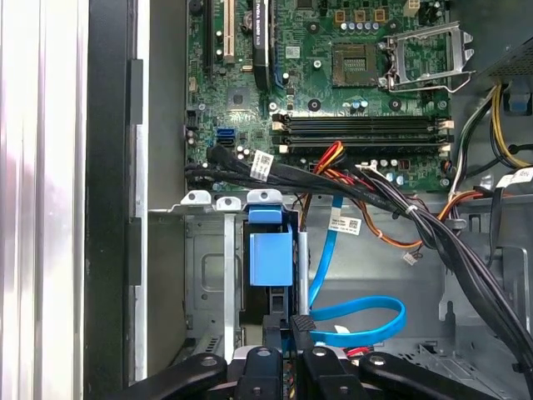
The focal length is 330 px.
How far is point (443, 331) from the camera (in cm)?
31.1
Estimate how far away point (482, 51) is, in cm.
26.7
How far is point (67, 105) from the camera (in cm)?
33.4
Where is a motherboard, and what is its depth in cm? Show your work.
Position in the image: (289, 77)
Edge pixels: (187, 95), (448, 95)
Apparent span = 448 − 187 = 261 px
Actual span ≈ 24.3 cm
Depth = focal length × actual span / apparent span = 330 × 24.3 / 261 = 30.7 cm
